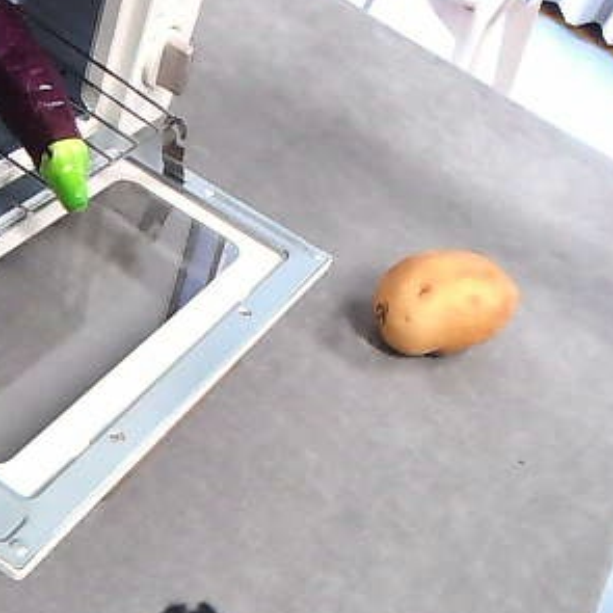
real length of the brown potato at (447,300):
9.1 cm
depth at the brown potato at (447,300):
55.7 cm
the brown potato at (447,300) est. width:
6.3 cm
